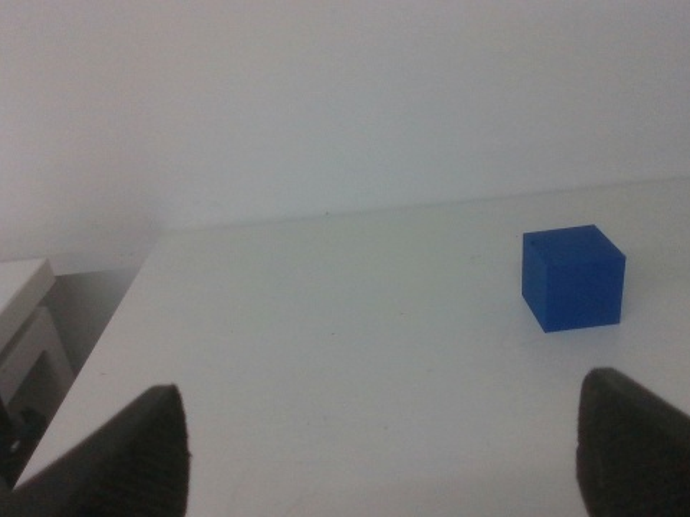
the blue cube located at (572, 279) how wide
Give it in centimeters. Around 7.0 cm across.
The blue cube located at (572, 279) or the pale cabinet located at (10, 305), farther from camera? The pale cabinet.
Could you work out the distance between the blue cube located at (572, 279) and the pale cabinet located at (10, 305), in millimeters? Somewhere around 456 mm.
